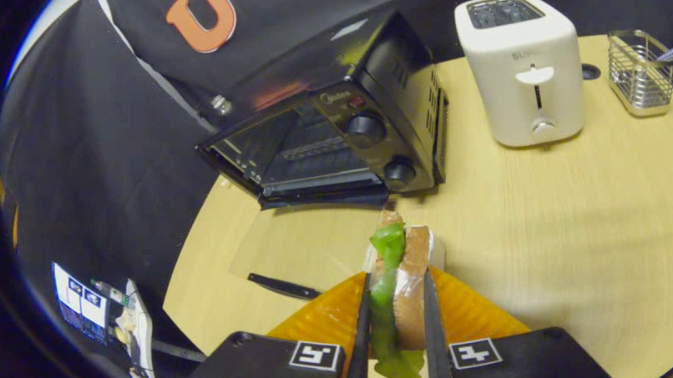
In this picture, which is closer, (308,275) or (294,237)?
(308,275)

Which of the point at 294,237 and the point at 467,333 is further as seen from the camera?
the point at 294,237

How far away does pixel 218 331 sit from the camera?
1.419 feet

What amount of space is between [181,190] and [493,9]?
1058 mm

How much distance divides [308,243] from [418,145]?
24.4 cm

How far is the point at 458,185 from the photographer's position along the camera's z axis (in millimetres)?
311

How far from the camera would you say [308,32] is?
572mm

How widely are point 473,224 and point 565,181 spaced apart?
125mm

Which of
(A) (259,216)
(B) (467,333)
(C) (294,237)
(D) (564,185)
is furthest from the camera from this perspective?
(A) (259,216)

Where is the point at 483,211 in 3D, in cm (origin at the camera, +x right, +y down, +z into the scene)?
(16.4, 3.2, 27.0)

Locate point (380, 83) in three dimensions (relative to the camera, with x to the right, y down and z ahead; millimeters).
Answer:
(37, -108, 222)

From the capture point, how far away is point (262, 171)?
0.459m

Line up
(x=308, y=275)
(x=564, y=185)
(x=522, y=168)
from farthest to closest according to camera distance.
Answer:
(x=308, y=275) > (x=522, y=168) > (x=564, y=185)

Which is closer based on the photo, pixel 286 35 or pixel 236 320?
pixel 236 320

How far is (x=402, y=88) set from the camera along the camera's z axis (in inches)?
10.04

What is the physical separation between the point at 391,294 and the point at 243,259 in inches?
17.02

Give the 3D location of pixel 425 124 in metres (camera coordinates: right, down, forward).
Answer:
(0.102, -0.085, 0.291)

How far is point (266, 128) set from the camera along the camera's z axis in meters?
0.476

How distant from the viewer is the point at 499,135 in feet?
0.925

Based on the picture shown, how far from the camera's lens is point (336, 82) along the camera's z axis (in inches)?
7.96

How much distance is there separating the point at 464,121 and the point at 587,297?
12.88 inches

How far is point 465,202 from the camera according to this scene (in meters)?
0.291

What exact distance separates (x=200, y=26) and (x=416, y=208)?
88.3cm
